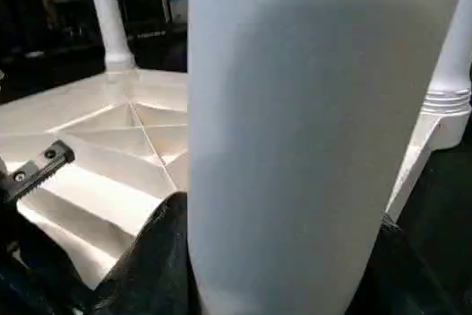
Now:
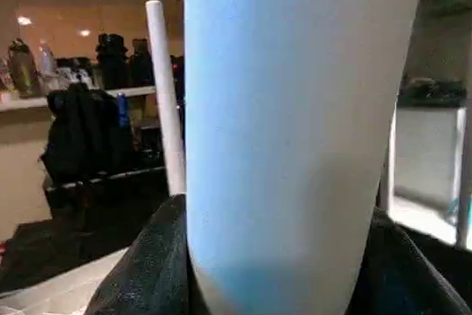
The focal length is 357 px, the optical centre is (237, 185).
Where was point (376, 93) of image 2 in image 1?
moved
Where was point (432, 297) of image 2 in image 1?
on the gripper
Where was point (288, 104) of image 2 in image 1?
out of view
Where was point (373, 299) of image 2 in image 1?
on the gripper
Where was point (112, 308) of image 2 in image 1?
on the gripper
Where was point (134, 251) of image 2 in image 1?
on the gripper
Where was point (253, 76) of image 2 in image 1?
out of view
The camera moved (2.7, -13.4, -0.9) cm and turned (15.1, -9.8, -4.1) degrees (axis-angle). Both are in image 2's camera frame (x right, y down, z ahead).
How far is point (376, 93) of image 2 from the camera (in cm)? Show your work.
Same point in image 1: it moved, so can't triangulate
Estimated depth ≈ 6.3 cm
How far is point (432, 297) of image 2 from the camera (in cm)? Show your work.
Same point in image 1: it moves with the camera, so can't triangulate
Estimated depth ≈ 6.7 cm
